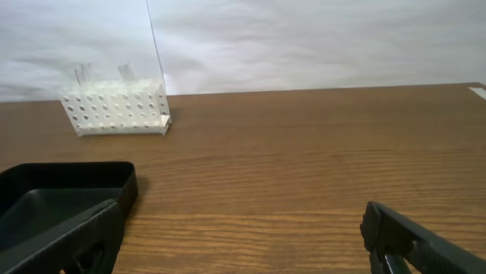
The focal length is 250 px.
lateral correction for the rack seen at [115, 106]: Left.
measured depth of the rack seen at [115, 106]: 45 cm.
